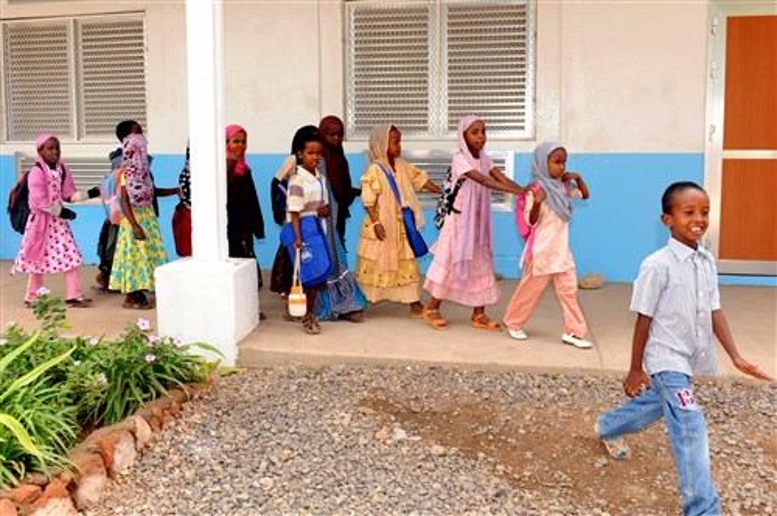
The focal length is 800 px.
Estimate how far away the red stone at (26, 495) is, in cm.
298.0
